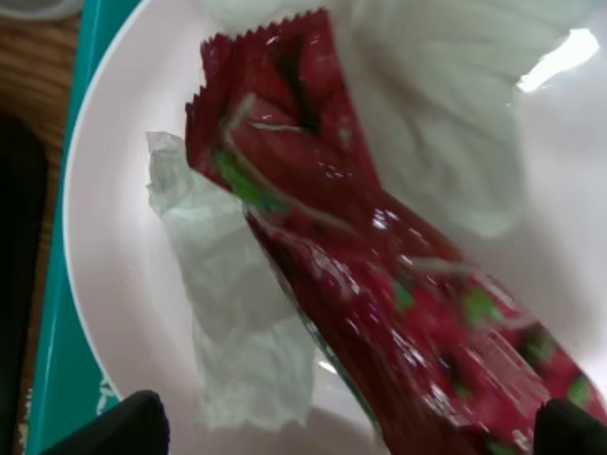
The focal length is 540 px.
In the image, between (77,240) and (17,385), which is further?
(17,385)

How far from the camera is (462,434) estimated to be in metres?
0.10

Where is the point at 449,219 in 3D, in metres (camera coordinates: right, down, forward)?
(0.041, -0.002, 0.150)

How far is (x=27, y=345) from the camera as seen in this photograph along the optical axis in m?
0.20

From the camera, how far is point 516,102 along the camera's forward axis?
13.9cm

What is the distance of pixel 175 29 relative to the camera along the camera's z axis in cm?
14.1

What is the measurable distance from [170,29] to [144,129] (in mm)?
28

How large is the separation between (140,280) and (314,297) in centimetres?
7.9

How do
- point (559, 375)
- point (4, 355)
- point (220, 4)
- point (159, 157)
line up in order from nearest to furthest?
point (559, 375) → point (220, 4) → point (159, 157) → point (4, 355)

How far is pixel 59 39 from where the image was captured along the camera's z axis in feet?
0.55

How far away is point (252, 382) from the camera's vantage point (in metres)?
0.17

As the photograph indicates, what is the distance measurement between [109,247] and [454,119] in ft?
0.34

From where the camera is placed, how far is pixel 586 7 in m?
0.12

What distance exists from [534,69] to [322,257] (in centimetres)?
8.0

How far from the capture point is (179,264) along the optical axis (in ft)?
0.55

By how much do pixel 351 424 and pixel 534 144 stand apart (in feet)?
0.34

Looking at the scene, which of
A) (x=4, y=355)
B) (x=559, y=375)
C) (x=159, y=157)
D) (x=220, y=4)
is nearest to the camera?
(x=559, y=375)

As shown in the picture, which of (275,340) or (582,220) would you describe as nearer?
(582,220)

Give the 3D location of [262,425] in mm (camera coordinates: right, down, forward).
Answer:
(-13, 65, 178)

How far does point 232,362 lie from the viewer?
17.3 centimetres

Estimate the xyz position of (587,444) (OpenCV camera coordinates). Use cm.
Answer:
(4.0, 3.0, 7.2)

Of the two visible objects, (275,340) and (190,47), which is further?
(275,340)
